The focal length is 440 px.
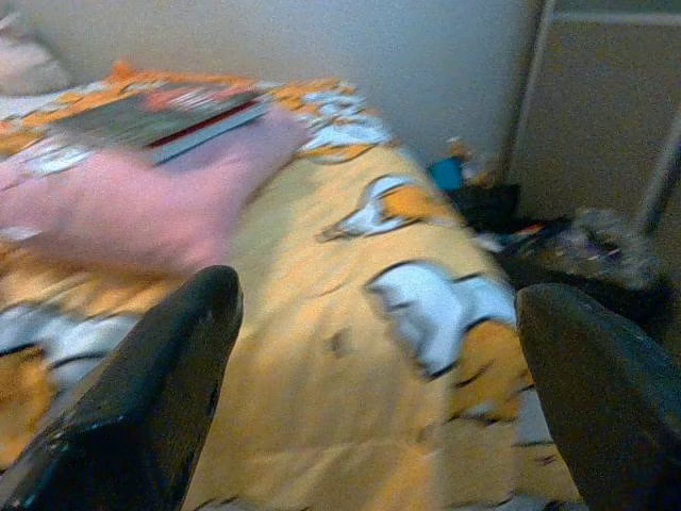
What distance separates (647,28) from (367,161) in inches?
30.45

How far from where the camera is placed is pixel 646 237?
1.033 meters

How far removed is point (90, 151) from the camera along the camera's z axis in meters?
0.425

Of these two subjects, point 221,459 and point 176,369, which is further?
point 221,459

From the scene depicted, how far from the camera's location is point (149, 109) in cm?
48.8

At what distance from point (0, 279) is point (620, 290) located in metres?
1.073

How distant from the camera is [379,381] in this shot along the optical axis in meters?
0.394

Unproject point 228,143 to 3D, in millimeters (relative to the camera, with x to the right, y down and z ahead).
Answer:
(-130, -126, 487)

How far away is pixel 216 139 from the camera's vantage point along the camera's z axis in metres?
0.479

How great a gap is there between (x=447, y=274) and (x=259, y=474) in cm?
27.3

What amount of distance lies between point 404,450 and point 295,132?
440mm

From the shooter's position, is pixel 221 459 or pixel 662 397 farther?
pixel 221 459

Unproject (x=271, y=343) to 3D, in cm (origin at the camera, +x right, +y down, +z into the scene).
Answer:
(-6.3, 7.7, 37.9)

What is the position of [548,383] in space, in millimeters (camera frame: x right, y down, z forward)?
(42, 26, 88)

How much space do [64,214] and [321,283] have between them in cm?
24.9

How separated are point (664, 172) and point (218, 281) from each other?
1.146 meters

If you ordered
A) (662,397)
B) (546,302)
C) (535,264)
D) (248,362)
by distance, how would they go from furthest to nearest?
1. (535,264)
2. (248,362)
3. (546,302)
4. (662,397)

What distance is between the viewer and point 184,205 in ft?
1.318

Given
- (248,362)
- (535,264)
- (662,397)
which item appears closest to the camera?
(662,397)

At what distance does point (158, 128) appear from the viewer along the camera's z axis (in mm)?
448

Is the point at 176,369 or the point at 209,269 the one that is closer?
the point at 176,369

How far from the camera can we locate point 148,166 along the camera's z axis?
41.6 cm

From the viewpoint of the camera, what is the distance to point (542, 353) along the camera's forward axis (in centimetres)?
9.0
